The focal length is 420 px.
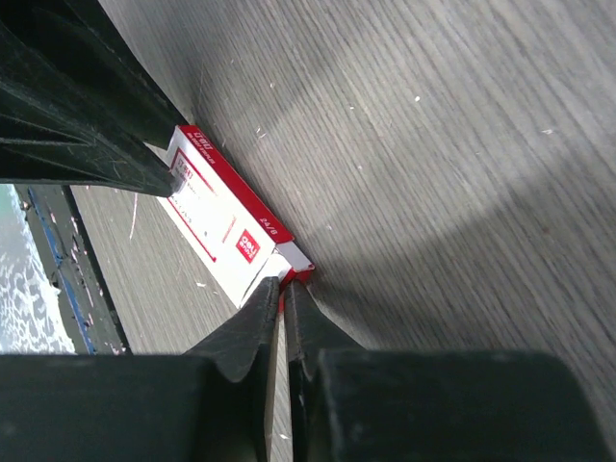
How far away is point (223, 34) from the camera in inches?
6.19

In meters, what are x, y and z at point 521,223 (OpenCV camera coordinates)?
(0.050, -0.002, 0.100)

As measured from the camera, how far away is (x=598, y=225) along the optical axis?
3.56 inches

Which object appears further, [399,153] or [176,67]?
[176,67]

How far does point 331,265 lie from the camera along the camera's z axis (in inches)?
5.60

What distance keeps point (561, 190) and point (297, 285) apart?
0.248 ft

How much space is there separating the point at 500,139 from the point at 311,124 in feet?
0.194

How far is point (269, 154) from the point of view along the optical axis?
153mm

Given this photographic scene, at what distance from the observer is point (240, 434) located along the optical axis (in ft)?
0.182

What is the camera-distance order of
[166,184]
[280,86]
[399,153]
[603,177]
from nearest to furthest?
[603,177]
[399,153]
[280,86]
[166,184]

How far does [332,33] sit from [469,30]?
4.2 centimetres

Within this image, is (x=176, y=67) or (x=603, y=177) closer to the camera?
(x=603, y=177)

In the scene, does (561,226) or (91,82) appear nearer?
(561,226)

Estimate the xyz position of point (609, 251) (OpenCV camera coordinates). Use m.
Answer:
(0.063, 0.004, 0.090)

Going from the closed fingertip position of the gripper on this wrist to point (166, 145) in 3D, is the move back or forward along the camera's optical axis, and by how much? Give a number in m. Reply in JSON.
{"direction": "forward", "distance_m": 0.027}

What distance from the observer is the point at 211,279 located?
0.634ft

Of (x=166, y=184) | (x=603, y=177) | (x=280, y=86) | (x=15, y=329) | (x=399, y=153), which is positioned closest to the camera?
(x=603, y=177)

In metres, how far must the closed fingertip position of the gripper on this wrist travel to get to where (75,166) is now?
0.093

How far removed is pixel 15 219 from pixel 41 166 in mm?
318

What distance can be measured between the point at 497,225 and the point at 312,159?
6.2cm

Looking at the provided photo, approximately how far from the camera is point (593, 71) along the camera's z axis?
86mm

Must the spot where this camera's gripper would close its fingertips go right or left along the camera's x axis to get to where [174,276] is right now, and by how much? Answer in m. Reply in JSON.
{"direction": "left", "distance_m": 0.060}

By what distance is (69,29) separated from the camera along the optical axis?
0.138m

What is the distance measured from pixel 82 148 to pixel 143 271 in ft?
0.351

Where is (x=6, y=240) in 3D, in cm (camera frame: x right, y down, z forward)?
(-34.5, 1.0, 45.5)

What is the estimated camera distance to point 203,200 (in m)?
0.163

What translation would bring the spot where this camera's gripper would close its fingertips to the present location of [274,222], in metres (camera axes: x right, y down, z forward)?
(-0.002, -0.023, 0.002)
